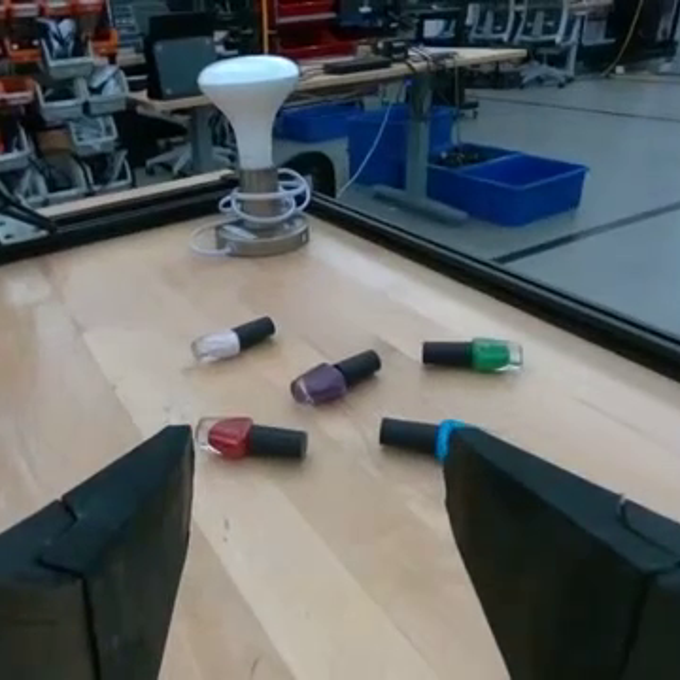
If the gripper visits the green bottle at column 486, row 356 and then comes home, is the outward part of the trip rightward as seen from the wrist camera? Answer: yes
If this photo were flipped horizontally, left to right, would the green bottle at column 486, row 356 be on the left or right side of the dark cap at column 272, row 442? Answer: left
